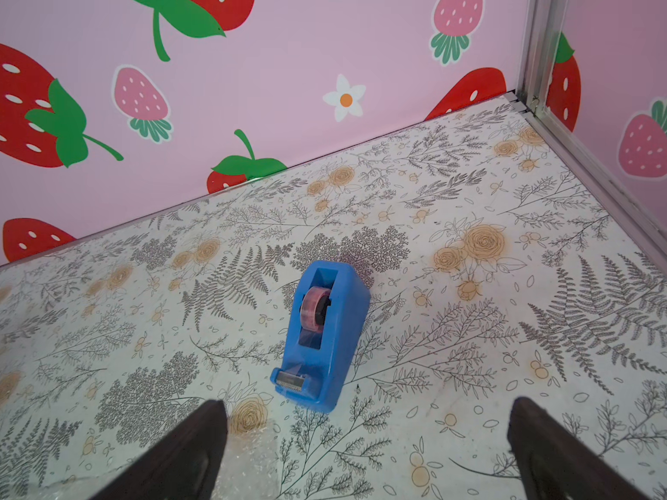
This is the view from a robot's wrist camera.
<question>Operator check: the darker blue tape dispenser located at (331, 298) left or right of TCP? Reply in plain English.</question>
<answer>Relative to the gripper, the darker blue tape dispenser located at (331, 298) is on the left.</answer>
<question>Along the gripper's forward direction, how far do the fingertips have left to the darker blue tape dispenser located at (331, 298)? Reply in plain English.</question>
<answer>Projected onto the approach axis, the distance from the fingertips to the darker blue tape dispenser located at (331, 298) comes to 14.8 centimeters.</answer>
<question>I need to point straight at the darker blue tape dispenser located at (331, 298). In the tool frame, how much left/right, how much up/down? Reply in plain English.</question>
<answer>In the gripper's own frame, pointing the fingers straight at the darker blue tape dispenser located at (331, 298) calls for a shift of 3.1 centimeters to the left and 5.8 centimeters down.</answer>
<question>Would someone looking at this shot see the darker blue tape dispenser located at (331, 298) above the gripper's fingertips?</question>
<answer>Yes.</answer>
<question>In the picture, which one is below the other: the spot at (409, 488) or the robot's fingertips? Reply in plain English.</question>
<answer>In the picture, the spot at (409, 488) is below the robot's fingertips.</answer>
